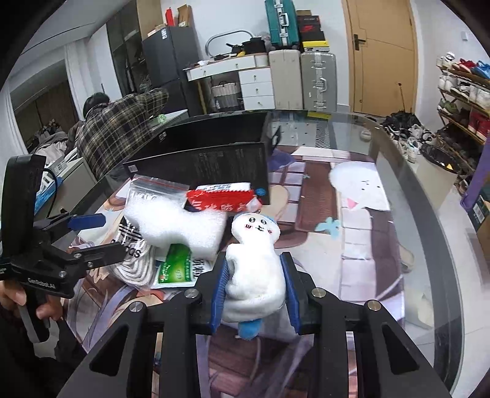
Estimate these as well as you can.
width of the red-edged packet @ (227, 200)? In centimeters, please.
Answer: 1.6 centimeters.
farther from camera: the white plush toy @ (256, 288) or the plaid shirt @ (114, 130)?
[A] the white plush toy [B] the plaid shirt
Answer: [B] the plaid shirt
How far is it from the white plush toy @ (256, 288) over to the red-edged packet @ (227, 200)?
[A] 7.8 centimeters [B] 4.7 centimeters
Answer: [A] 7.8 centimeters
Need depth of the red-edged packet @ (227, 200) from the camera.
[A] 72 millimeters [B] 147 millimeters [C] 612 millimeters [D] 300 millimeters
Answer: [B] 147 millimeters
